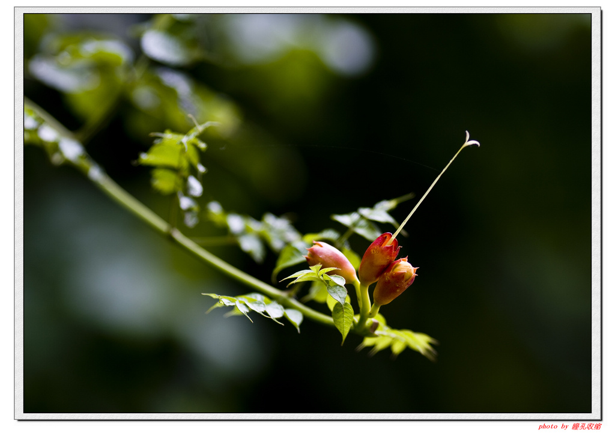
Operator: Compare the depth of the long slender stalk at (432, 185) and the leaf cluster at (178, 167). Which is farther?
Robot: the leaf cluster
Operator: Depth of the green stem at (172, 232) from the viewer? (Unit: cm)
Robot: 26.5 centimetres
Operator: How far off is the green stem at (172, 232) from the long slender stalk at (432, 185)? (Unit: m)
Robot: 0.107 metres
